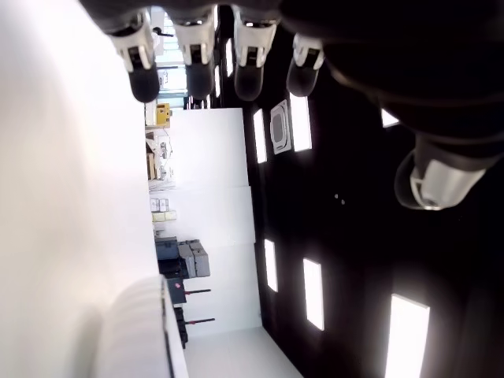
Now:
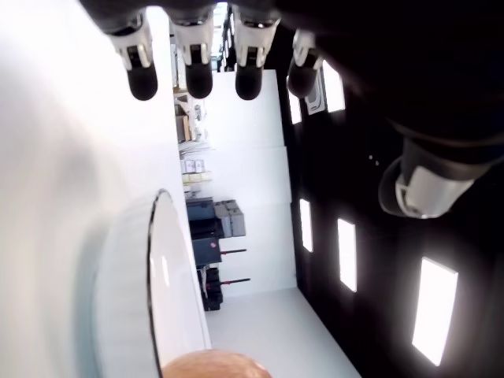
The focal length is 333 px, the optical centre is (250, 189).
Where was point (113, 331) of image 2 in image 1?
out of view
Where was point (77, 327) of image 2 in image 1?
out of view
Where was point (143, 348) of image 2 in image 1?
out of view
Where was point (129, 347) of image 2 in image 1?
out of view
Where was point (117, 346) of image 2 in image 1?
out of view
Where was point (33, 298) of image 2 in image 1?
out of view
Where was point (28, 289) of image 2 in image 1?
out of view
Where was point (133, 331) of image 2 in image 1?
out of view
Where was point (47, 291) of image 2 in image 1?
out of view
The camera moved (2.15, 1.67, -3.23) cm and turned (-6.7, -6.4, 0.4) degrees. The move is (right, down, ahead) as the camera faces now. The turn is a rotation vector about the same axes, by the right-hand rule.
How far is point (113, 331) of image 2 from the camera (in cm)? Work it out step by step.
In image 1: out of view, so can't triangulate
Estimated depth ≈ 9.5 cm
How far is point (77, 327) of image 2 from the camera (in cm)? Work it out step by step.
In image 1: out of view, so can't triangulate
Estimated depth ≈ 10.6 cm
